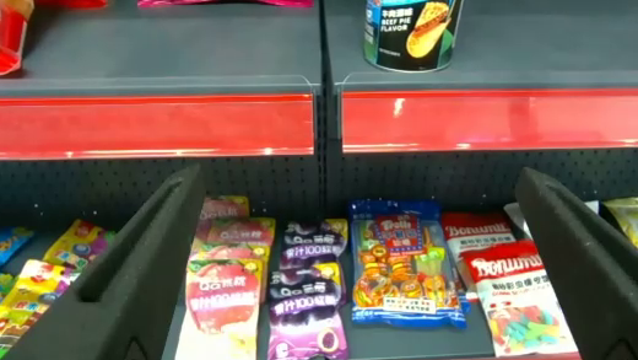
[INFO] proximity winner the candy bags at (308,302) vs the spot at (114,333): The spot at (114,333)
[INFO] farther of the spot at (504,140) and the spot at (140,181): The spot at (140,181)
[INFO] the candy bags at (308,302) ↔ the spot at (107,338) distance: 53.4 centimetres
[INFO] the spot at (140,181) / the spot at (205,258) distance: 18.2 centimetres
[INFO] direct distance the spot at (114,333)–the spot at (504,140): 25.6 centimetres
[INFO] the spot at (107,338) depth: 7.0 centimetres
[INFO] the spot at (205,258) range from camera: 63.1 centimetres
[INFO] lens-to-spot at (270,304) distance: 58.7 centimetres
